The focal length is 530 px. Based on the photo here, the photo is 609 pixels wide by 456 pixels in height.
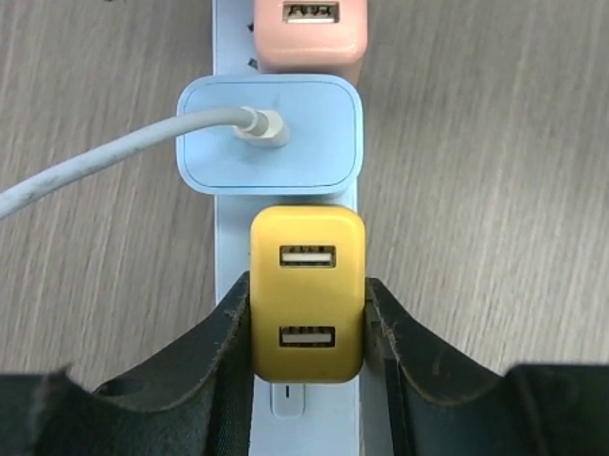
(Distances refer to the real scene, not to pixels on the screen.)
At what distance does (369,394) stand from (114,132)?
0.484 ft

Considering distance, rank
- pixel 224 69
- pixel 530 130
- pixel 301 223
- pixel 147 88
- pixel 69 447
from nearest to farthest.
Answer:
pixel 69 447 < pixel 301 223 < pixel 224 69 < pixel 530 130 < pixel 147 88

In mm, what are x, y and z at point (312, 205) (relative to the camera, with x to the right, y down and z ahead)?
(2, -5, 124)

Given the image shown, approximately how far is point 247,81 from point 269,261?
0.133 ft

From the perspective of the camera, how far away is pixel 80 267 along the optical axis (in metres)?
0.206

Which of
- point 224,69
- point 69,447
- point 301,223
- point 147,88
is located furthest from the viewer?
point 147,88

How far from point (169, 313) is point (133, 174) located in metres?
0.054

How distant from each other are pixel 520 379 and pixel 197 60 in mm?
184

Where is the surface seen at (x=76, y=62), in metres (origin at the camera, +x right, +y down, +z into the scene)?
(-0.088, -0.064, 0.205)

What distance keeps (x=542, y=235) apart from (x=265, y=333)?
110 mm

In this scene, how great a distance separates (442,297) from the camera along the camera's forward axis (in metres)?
0.184

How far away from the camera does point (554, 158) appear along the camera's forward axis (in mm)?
178

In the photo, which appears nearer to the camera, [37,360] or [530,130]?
[530,130]

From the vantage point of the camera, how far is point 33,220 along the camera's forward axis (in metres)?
0.209

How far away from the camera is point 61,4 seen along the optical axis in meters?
0.206

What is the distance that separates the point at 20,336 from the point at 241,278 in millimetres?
121

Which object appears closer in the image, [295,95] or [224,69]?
[295,95]

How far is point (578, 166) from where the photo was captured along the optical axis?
0.579 ft

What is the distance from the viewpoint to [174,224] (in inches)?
7.85

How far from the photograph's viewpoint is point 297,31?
116mm

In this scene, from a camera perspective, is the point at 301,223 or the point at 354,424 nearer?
the point at 301,223

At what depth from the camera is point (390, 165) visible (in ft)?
0.612

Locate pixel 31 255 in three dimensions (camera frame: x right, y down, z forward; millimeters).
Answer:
(-106, 11, 209)
